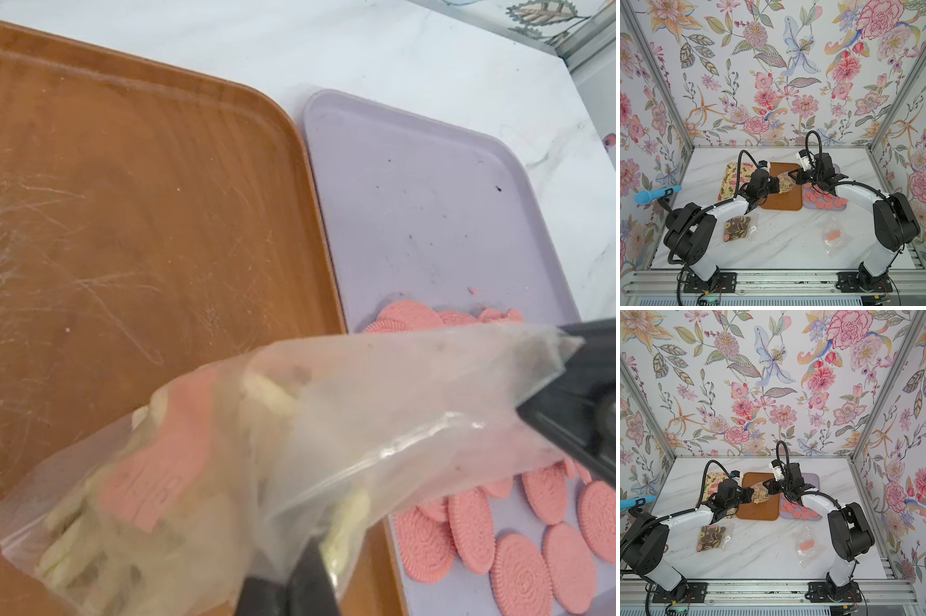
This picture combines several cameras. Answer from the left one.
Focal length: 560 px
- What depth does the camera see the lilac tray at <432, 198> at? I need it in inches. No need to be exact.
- It's 15 in away.
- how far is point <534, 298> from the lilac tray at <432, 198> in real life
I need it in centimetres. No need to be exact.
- ~10 cm
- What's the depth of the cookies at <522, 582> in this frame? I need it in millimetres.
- The camera is 309 mm from the cookies at <522, 582>.
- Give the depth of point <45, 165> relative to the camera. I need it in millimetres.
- It's 235 mm away.
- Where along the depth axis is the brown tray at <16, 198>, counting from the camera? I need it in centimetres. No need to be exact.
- The brown tray at <16, 198> sits about 22 cm away.
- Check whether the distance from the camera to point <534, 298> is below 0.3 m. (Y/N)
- N
